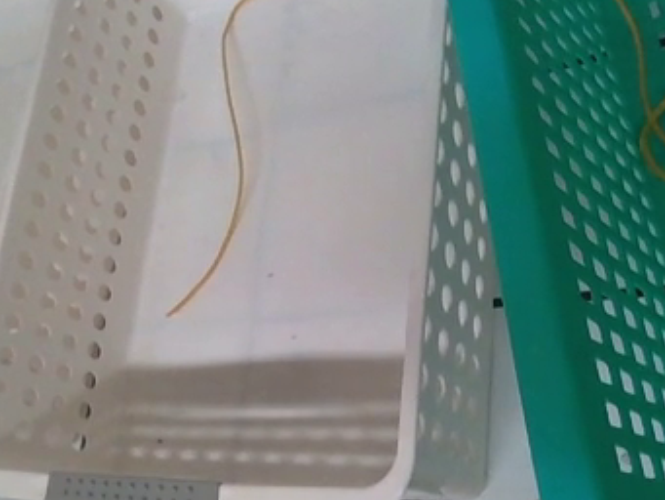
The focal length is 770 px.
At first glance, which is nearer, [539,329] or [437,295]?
[539,329]

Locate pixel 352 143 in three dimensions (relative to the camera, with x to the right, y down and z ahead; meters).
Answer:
(0.009, -0.048, 0.361)

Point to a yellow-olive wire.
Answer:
(240,157)

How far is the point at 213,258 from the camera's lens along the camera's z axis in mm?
380

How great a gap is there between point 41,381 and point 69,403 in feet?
0.060

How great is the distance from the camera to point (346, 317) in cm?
32.7

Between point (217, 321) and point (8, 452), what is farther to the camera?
point (217, 321)

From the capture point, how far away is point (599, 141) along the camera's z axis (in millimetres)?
249

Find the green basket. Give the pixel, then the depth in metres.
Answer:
[568, 252], 0.192 metres

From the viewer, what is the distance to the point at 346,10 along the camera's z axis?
1.290 ft

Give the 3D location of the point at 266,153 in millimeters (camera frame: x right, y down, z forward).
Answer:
(-33, -47, 387)

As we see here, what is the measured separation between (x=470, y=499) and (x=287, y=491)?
0.084 meters

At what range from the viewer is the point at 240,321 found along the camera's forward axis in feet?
1.168

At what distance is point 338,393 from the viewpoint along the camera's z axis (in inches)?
12.43

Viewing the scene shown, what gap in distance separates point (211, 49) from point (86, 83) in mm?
77

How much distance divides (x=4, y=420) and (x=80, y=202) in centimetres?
11.2

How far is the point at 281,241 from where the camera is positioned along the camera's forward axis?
0.361 m

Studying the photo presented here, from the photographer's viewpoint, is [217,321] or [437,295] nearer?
[437,295]

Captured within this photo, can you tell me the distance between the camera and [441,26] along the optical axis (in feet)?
0.825
